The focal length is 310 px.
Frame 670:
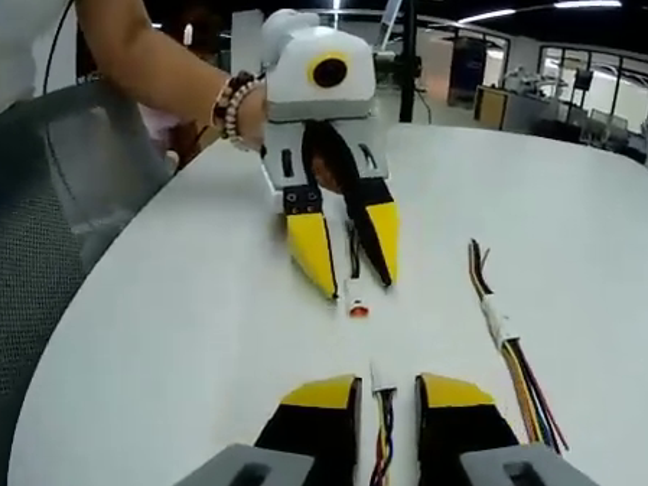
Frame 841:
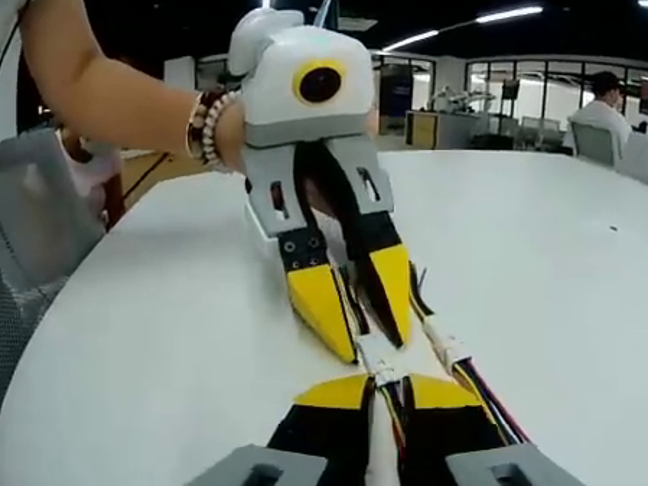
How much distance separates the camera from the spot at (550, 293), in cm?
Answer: 16.0
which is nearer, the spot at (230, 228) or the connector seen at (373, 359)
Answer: connector seen at (373, 359)
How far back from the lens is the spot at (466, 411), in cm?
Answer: 7.2
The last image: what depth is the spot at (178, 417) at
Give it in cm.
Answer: 10.9
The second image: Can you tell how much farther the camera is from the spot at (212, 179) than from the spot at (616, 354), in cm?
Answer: 41.6
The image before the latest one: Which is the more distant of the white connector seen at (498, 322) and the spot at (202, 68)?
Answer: spot at (202, 68)
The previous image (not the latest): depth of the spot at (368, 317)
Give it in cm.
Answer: 15.7
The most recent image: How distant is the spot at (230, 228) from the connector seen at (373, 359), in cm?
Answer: 21.3
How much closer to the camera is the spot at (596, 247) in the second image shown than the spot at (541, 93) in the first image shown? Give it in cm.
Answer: 353.6
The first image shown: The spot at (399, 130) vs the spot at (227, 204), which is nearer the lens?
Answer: spot at (227, 204)
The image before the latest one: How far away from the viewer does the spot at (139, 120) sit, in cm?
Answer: 31.2
